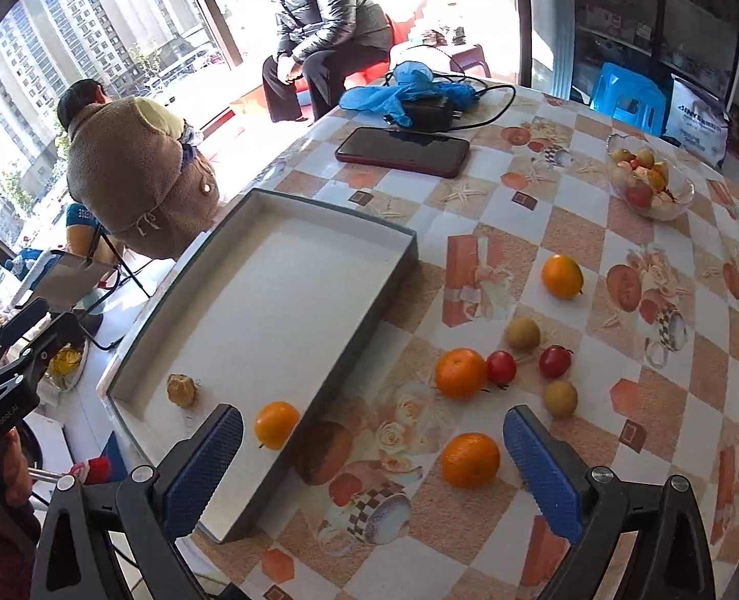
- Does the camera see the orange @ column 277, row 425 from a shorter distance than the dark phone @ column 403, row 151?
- Yes
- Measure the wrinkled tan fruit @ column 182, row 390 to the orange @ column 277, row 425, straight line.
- 11.3 cm
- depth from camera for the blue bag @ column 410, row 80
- 35.1 cm
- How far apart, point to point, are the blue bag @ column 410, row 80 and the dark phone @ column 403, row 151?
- 11.6 cm
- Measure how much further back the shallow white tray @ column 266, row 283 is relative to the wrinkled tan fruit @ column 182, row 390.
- 6.0 cm
